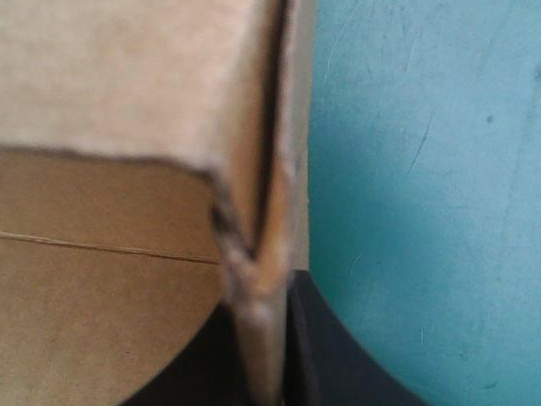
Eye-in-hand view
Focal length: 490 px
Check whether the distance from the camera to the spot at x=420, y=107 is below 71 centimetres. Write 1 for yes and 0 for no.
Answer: 1
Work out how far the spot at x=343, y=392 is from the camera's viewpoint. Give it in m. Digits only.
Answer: 0.072
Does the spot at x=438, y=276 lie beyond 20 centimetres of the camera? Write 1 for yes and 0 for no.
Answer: 1
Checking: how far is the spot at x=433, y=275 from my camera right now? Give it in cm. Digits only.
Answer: 29.6
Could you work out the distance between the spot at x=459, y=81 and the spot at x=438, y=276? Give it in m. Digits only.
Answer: 0.116
